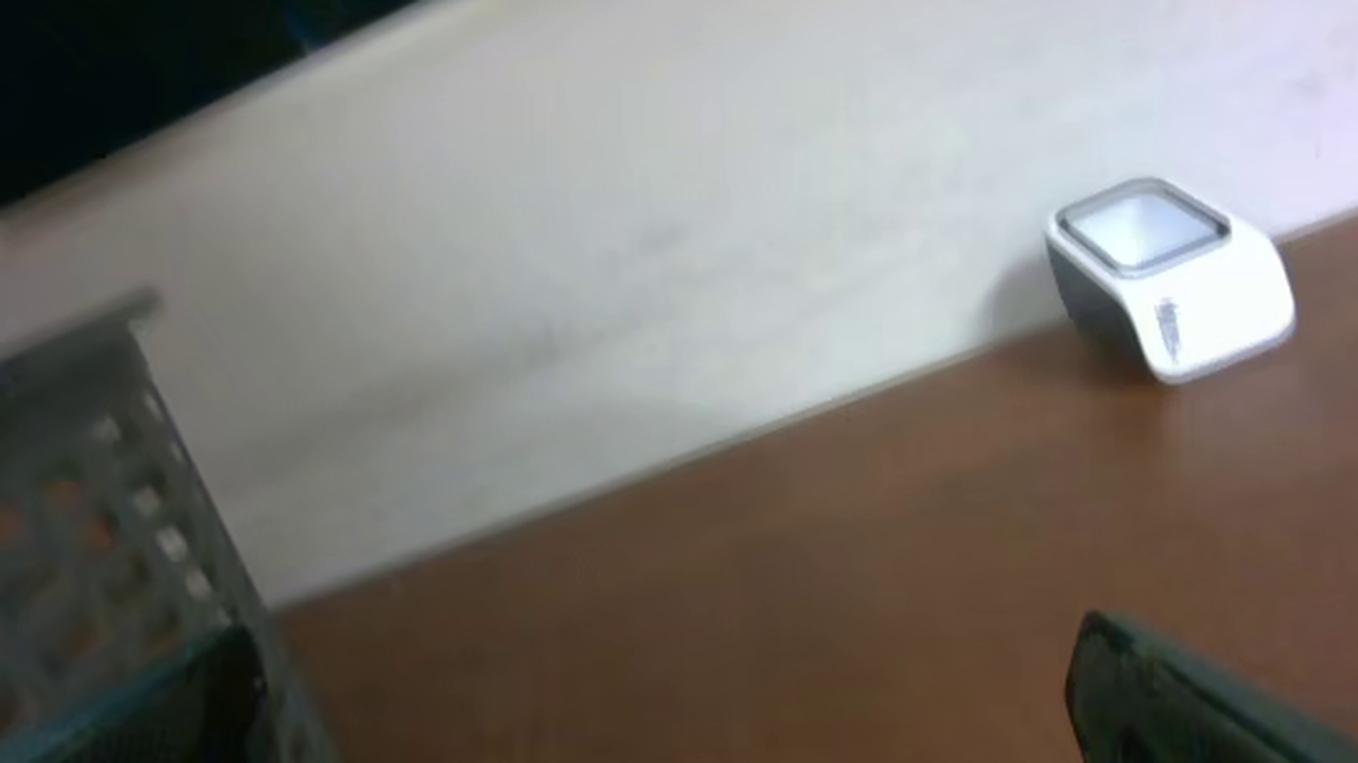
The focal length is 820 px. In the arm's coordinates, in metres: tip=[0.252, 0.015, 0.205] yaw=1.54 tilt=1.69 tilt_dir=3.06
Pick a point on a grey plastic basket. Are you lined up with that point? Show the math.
Grey plastic basket: pixel (51, 560)
Going straight down, the gripper lands: below the picture
Gap right in the picture ≈ -0.234 m
Gap up in the picture ≈ 0.168 m
Picture right, in the arm's axes = (cos(yaw), sin(yaw)) = (cos(1.54), sin(1.54)) = (0.031, 1.000)
Picture up, in the arm's axes = (-sin(yaw), cos(yaw)) = (-1.000, 0.031)
Move = gap right * picture right + gap up * picture up = -0.234 * (0.031, 1.000) + 0.168 * (-1.000, 0.031) = (-0.175, -0.229) m
New position = tip + move = (0.252, 0.015) + (-0.175, -0.229) = (0.077, -0.214) m
Distance to move = sqrt((-0.175)^2 + (-0.229)^2) = 0.288 m
Lined up (within 0.02 m)? 0.288 >= 0.02, so no
